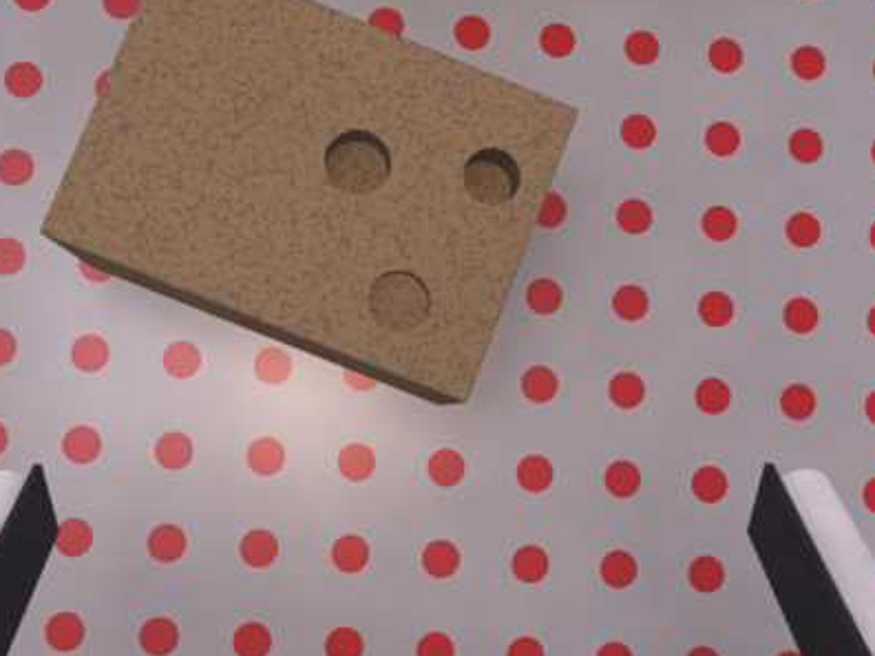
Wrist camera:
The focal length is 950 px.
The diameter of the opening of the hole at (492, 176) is 1.2 centimetres.
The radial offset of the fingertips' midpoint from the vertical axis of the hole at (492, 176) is 6.3 centimetres.
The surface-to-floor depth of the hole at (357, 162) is 0.8 centimetres.
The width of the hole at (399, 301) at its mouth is 1.2 centimetres.
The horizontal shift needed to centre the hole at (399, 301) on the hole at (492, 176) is 3.1 centimetres.
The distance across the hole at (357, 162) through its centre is 1.3 centimetres.
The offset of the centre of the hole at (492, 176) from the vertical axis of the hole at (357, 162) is 2.7 centimetres.
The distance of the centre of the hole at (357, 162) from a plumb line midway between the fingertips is 6.2 centimetres.
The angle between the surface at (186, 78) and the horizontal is 0 degrees.
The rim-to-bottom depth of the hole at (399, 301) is 0.4 centimetres.
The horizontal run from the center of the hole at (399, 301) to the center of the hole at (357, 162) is 2.9 centimetres.
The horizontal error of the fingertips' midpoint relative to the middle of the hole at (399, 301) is 3.5 centimetres.
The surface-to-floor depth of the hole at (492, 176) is 1.0 centimetres.
